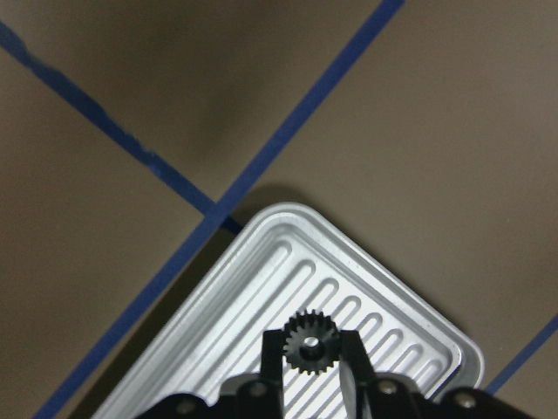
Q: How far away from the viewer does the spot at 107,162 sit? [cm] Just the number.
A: 22.8
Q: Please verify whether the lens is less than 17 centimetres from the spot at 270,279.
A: No.
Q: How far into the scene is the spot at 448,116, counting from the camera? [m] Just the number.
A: 0.247
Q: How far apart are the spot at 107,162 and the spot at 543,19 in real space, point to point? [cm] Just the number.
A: 27.0
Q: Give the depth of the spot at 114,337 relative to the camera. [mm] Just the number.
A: 250
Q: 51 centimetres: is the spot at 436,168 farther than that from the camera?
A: No.
